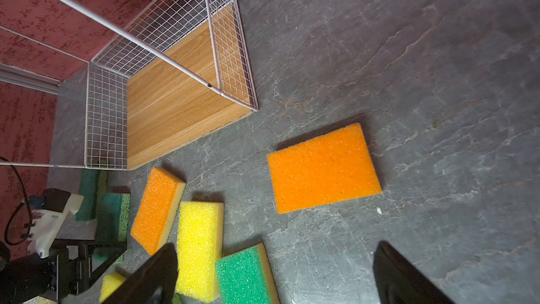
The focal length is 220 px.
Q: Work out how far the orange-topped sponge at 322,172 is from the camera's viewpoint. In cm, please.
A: Around 23.8 cm.
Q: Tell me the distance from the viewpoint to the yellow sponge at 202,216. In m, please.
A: Around 0.303 m.
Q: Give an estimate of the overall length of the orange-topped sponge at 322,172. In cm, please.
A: Around 11.3 cm.
